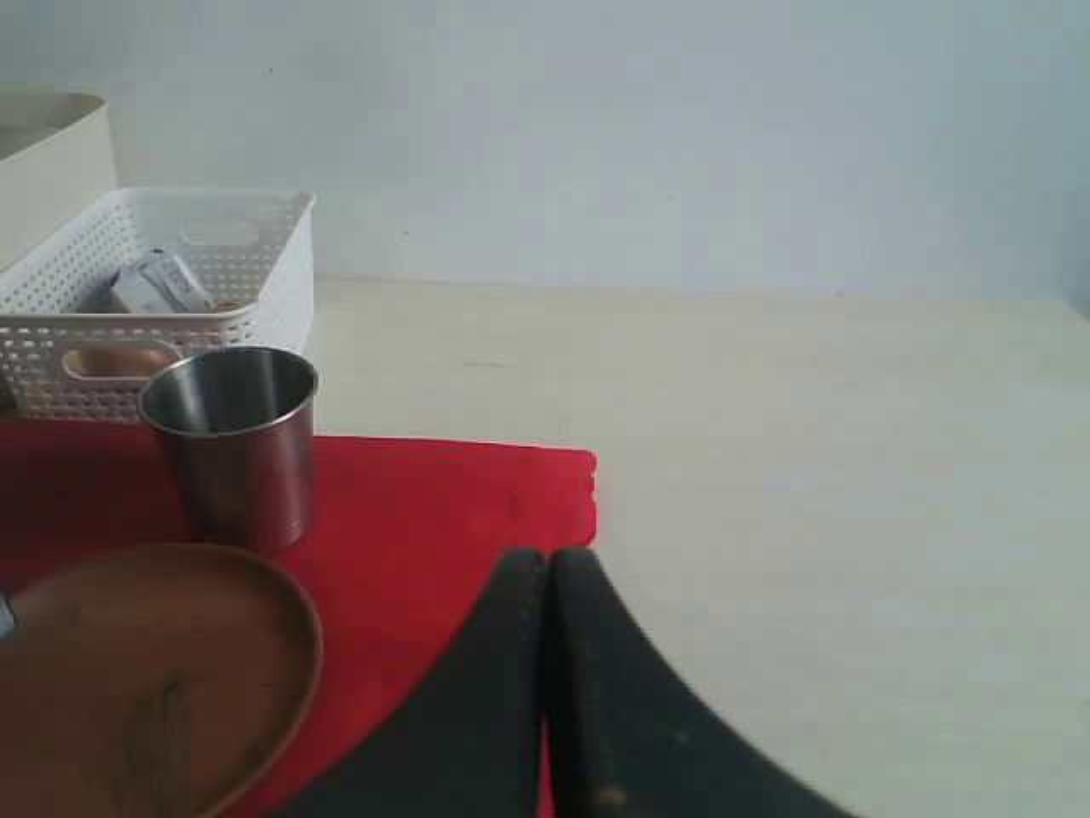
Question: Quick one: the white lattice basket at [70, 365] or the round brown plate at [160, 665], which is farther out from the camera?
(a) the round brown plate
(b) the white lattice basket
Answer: b

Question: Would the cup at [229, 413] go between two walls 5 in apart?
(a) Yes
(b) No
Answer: a

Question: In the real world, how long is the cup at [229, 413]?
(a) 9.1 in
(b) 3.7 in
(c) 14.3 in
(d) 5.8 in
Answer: b

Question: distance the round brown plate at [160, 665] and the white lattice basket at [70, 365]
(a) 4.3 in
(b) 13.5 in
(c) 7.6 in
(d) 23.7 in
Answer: c

